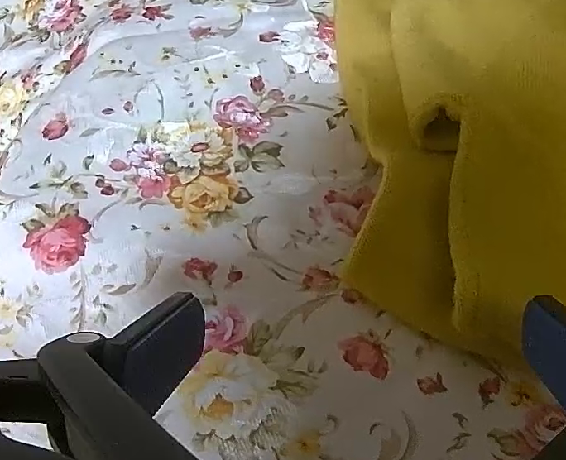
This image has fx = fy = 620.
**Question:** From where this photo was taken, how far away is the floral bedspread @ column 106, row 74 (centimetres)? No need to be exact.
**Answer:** 26 centimetres

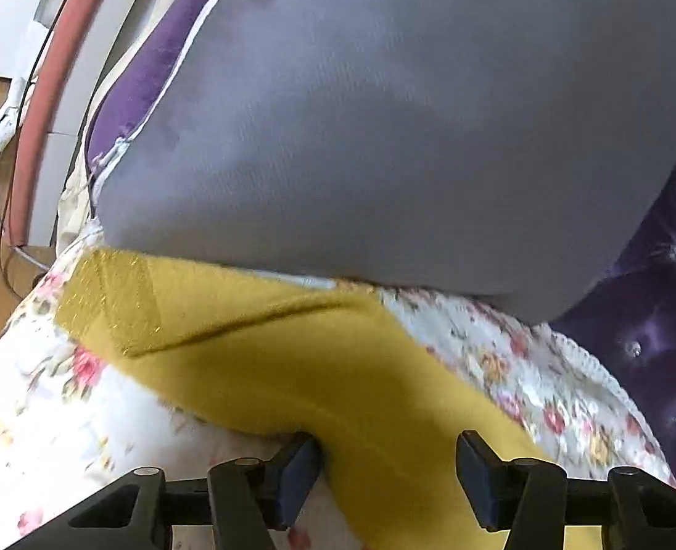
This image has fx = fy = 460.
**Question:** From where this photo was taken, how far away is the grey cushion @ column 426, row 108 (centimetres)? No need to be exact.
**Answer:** 16 centimetres

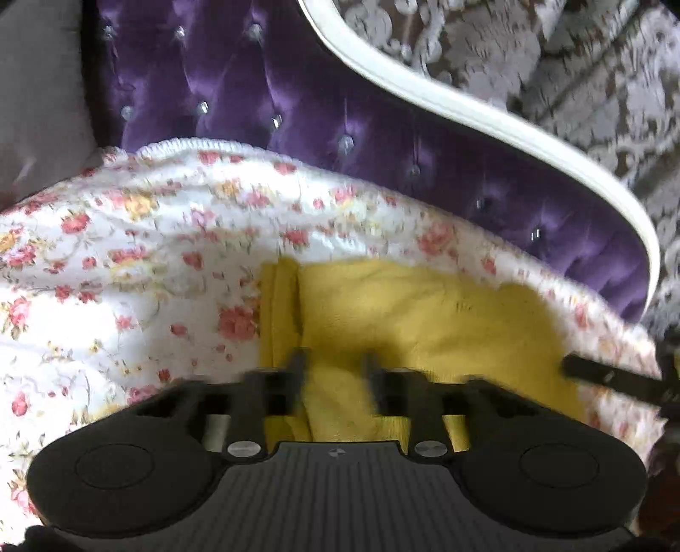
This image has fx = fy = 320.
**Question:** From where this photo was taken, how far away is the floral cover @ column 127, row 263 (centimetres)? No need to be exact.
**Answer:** 18 centimetres

